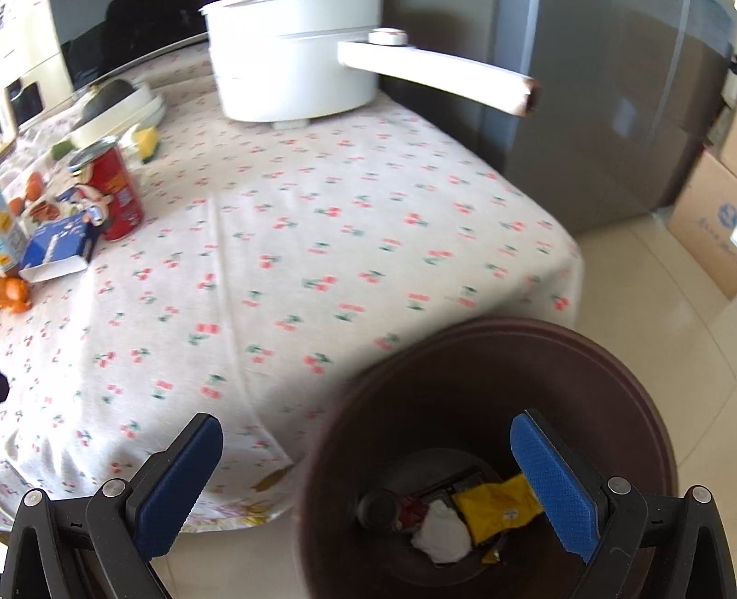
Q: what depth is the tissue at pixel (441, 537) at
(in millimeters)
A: 308
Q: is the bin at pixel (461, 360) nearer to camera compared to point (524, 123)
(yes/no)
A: yes
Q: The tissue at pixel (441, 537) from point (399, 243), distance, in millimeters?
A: 325
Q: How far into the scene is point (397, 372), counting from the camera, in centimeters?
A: 19.8
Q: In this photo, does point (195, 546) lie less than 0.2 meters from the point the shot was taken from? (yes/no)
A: no
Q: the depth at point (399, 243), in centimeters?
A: 22.3
